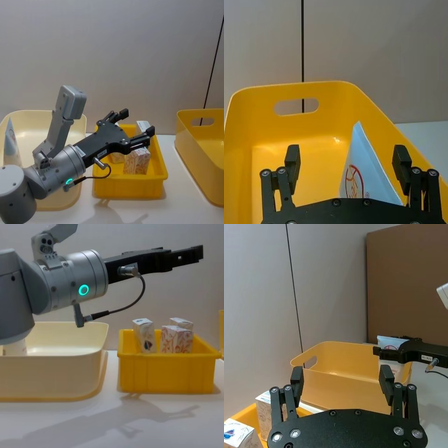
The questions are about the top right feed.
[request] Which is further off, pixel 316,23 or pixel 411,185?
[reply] pixel 316,23
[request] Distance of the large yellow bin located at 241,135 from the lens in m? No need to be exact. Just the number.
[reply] 0.34
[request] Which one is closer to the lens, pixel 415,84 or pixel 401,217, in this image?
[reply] pixel 401,217
